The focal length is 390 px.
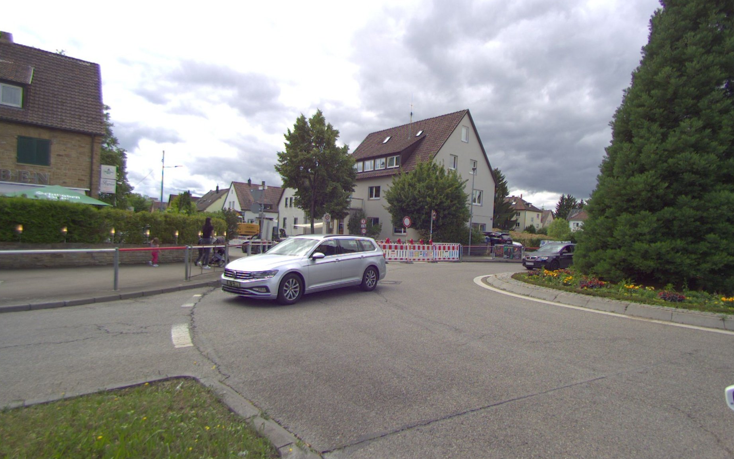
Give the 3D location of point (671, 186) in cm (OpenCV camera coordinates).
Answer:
(817, -110, 1052)

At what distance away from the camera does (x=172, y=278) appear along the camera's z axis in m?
10.4

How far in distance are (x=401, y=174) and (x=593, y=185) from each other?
18.4 m

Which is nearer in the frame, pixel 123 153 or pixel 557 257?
pixel 557 257

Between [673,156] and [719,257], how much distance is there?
2.66 metres

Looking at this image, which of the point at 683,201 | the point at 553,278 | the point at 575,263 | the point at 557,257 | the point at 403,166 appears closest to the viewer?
the point at 683,201

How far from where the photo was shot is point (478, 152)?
126 feet

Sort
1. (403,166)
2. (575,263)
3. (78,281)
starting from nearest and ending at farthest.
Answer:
1. (78,281)
2. (575,263)
3. (403,166)

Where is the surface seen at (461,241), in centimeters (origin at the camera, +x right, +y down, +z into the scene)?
(686, 84, 2844)

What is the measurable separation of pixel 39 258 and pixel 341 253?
30.9ft

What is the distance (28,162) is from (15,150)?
78 centimetres

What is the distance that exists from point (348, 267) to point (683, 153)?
904 centimetres

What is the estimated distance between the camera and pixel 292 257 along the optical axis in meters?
8.61

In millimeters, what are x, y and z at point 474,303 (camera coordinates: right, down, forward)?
(2305, 1527, 8422)

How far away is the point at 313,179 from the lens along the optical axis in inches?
1366

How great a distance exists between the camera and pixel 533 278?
11.4 m

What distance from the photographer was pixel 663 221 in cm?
1063

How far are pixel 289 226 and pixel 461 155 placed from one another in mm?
25538

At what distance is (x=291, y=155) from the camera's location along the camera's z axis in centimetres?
3314

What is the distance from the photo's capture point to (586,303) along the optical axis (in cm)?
876

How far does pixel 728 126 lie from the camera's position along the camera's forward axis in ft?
33.2

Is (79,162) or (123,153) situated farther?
(123,153)

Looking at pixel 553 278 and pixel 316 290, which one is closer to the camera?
pixel 316 290
